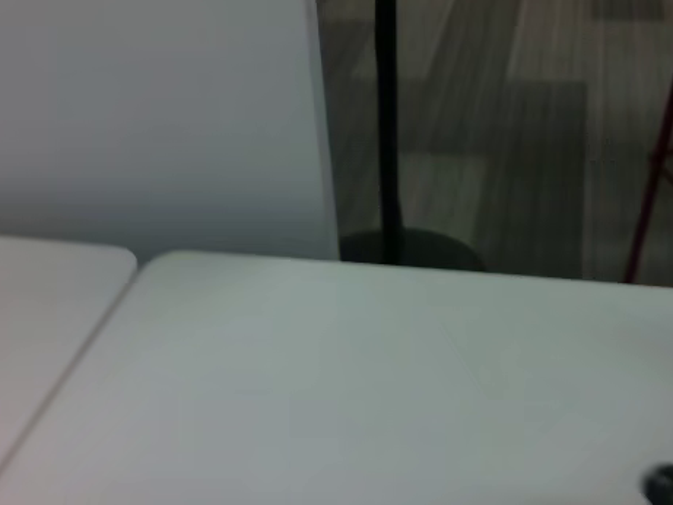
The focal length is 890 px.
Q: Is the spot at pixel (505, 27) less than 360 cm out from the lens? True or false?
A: True
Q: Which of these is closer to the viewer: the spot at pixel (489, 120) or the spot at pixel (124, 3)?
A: The spot at pixel (124, 3)
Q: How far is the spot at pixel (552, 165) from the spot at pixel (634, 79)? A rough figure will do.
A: 46 cm
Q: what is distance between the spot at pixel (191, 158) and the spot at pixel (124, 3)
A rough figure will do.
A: 12 cm
